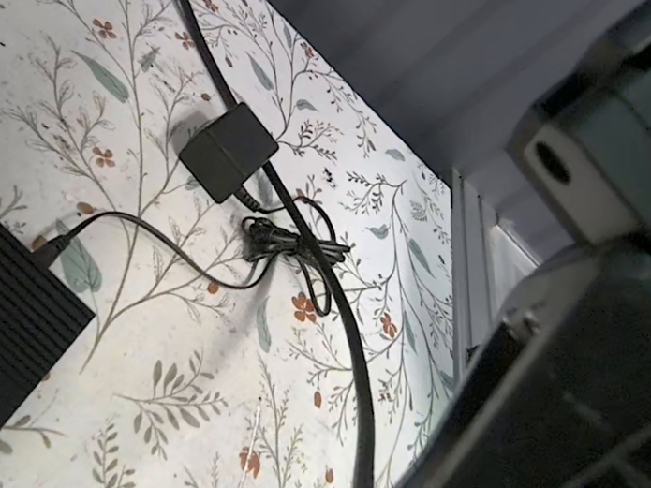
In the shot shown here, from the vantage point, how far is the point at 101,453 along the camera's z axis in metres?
0.234

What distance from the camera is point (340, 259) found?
40.7 centimetres

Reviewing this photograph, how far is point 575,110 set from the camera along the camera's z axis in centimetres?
9.6

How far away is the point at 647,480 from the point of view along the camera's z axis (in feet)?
0.320

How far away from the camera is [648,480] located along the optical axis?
0.320ft

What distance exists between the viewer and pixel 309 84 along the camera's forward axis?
495 millimetres

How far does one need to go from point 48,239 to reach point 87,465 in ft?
0.288

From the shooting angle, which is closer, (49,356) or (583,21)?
(49,356)

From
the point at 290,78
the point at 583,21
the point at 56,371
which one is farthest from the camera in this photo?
the point at 583,21

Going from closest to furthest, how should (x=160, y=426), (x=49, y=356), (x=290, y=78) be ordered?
(x=49, y=356) < (x=160, y=426) < (x=290, y=78)

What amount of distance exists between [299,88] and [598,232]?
1.305 ft

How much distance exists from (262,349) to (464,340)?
0.214 meters

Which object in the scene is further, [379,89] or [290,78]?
[379,89]

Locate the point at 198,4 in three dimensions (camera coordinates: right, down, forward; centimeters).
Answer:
(-8.9, -15.6, 43.2)

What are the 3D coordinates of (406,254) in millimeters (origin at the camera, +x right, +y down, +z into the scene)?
(60, 7, 477)

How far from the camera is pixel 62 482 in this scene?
0.717 ft

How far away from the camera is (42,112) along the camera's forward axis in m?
0.288

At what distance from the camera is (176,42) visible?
393 mm

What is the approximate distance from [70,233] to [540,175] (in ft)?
0.647

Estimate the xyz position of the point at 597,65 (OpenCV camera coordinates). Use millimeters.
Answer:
(42, -26, 100)

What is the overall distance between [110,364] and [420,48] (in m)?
0.413

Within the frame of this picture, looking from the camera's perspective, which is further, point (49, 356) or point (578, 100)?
point (49, 356)

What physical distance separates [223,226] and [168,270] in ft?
0.168
